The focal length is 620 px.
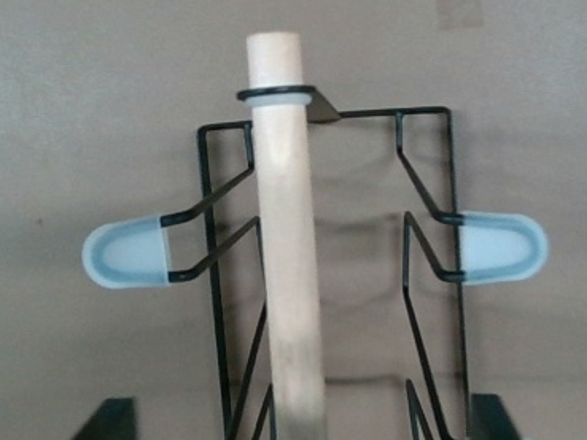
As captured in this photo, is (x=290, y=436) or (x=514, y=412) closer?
(x=290, y=436)

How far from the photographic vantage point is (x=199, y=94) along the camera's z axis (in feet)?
1.071

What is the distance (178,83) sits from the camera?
0.327 m

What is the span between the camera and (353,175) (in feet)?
1.056

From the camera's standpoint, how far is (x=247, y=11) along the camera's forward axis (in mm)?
318

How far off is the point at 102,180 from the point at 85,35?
7.7cm

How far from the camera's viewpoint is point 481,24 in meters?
0.304

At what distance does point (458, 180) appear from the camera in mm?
316

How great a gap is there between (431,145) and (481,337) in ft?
0.346

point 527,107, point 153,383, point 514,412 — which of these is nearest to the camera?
point 527,107

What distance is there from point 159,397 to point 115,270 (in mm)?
190

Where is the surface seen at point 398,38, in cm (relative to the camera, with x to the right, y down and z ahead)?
(5.4, -9.4, 31.0)

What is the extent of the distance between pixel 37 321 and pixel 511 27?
0.299 metres

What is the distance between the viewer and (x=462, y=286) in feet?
1.050

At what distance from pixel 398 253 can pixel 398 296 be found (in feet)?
0.076

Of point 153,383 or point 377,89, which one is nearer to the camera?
point 377,89

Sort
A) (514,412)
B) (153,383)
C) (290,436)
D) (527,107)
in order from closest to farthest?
(290,436) → (527,107) → (514,412) → (153,383)

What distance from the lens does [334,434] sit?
1.120 ft

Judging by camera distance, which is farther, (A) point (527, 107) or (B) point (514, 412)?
(B) point (514, 412)

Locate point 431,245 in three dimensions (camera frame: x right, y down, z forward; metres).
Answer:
(0.073, 0.013, 0.320)

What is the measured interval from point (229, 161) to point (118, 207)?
0.216ft

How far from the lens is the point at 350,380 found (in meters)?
0.336

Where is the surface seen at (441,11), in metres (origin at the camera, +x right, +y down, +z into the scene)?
(0.076, -0.107, 0.305)
